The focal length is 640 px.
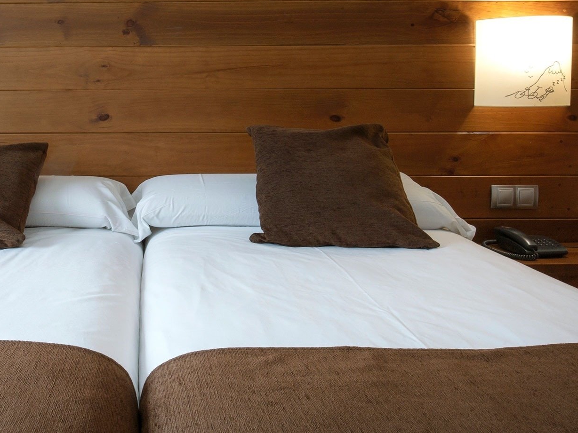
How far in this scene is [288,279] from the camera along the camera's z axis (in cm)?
147

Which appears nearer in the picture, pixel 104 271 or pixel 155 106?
pixel 104 271

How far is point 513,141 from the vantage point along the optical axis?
2447 millimetres

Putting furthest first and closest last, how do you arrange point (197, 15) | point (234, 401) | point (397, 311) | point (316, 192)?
point (197, 15)
point (316, 192)
point (397, 311)
point (234, 401)

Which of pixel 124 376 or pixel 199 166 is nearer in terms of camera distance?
pixel 124 376

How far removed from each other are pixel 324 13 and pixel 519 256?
988 mm

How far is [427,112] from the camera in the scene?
2355 millimetres

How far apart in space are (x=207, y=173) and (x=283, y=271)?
0.74m

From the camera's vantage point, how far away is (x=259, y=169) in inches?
75.1

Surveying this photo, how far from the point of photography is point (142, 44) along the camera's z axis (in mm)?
2121

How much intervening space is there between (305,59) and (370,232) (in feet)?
2.48

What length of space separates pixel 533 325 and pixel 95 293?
81 centimetres

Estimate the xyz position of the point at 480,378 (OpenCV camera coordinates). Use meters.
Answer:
(0.25, 0.22, 1.01)

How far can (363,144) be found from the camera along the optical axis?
6.44 feet

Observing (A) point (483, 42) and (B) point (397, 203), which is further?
(A) point (483, 42)

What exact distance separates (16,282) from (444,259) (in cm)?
104

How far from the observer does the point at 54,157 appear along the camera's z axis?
2.13 meters

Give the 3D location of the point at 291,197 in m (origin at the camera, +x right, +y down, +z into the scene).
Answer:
(0.00, -0.06, 1.81)

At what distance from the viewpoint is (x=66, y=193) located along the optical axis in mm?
1852

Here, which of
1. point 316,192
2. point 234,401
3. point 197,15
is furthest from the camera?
point 197,15

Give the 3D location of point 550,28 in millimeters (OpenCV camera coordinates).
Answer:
(807, -610, 2202)

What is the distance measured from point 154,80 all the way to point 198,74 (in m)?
0.15

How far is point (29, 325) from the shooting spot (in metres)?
1.10
